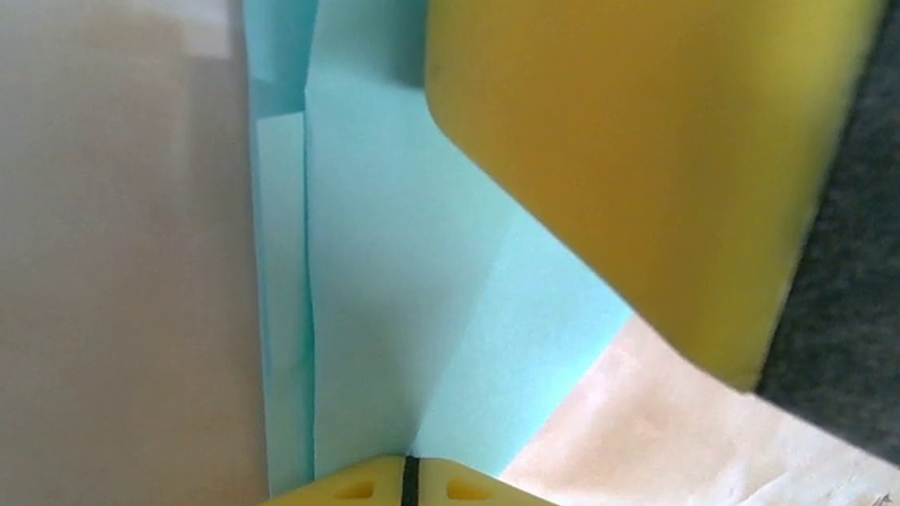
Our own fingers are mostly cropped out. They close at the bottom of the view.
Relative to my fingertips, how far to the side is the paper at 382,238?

Left 0.4 centimeters

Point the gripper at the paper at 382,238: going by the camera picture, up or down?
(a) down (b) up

b

